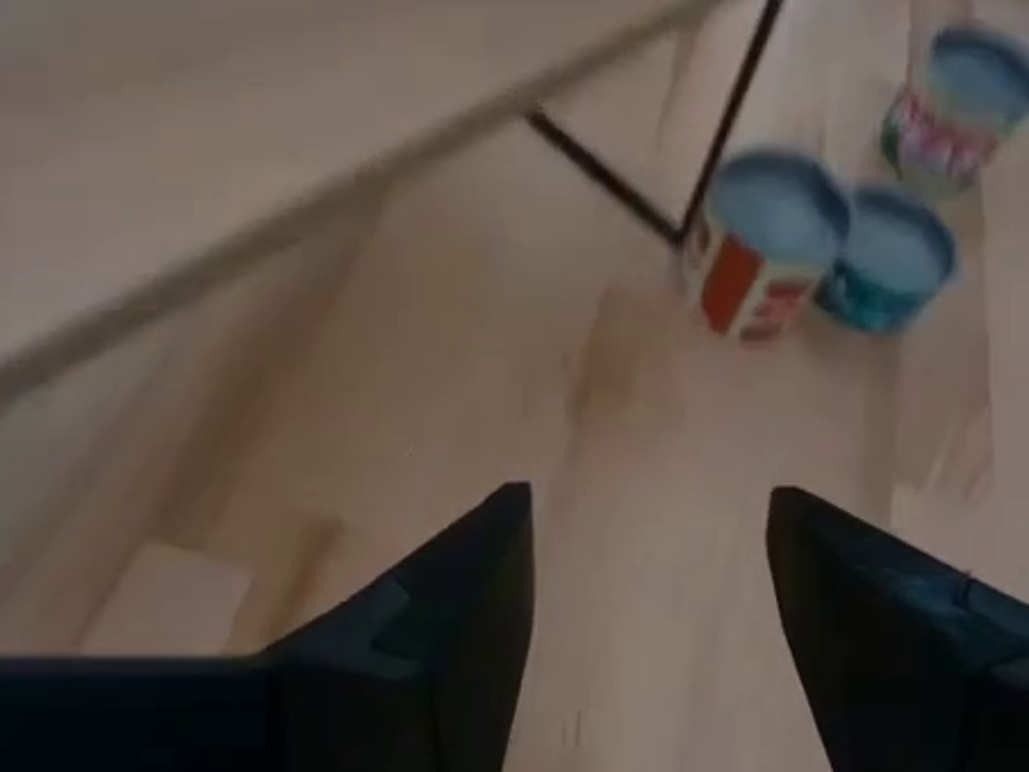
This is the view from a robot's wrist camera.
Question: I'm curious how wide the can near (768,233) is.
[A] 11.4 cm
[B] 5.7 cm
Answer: [B]

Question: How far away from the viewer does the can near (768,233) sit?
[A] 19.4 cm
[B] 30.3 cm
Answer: [B]

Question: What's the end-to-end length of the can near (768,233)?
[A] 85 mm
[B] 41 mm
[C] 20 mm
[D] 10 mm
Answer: [A]

